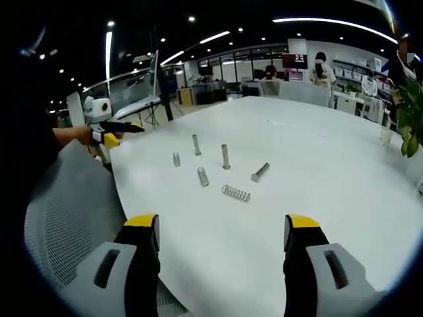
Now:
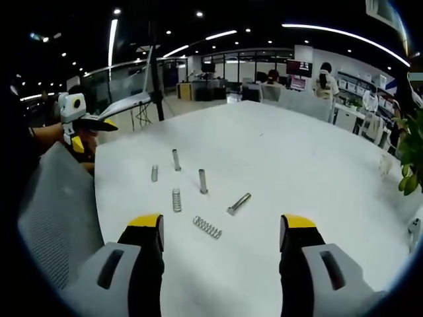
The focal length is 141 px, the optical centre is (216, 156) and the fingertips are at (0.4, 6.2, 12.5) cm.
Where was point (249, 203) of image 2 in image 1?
[269, 171]
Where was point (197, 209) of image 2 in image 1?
[223, 181]
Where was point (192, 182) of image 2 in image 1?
[214, 162]
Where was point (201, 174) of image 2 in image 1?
[224, 150]
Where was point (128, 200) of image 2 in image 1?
[154, 184]
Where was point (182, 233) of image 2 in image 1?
[213, 202]
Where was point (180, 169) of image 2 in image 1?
[200, 154]
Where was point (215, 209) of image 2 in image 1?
[240, 179]
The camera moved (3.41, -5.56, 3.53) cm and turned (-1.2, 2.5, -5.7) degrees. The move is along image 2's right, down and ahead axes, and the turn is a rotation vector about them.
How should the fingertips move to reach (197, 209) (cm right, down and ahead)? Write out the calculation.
In image 1: (223, 181)
Lens distortion: too large to triangulate
Estimated depth ≈ 25.4 cm
Right of the camera ≈ -3.8 cm
Down from the camera ≈ 10.3 cm
Offset = (right, down, depth) - fingertips = (-3.8, 10.3, 25.4) - (0.4, 6.2, 12.5) = (-4.2, 4.1, 12.9) cm
Would the fingertips close on that exact spot? no
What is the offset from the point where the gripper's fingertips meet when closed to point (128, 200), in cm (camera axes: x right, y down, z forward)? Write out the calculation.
In image 1: (154, 184)
Lens distortion: too large to triangulate
Estimated depth ≈ 26.2 cm
Right of the camera ≈ -20.1 cm
Down from the camera ≈ 10.1 cm
Offset = (right, down, depth) - fingertips = (-20.1, 10.1, 26.2) - (0.4, 6.2, 12.5) = (-20.5, 3.9, 13.7) cm
Would the fingertips close on that exact spot? no
